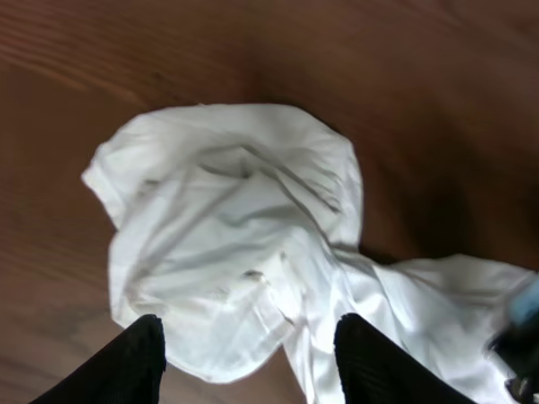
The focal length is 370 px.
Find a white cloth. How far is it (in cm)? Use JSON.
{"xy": [229, 275], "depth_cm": 24.9}
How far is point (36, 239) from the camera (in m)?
0.325
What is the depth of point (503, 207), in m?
0.402
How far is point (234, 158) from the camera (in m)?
0.333
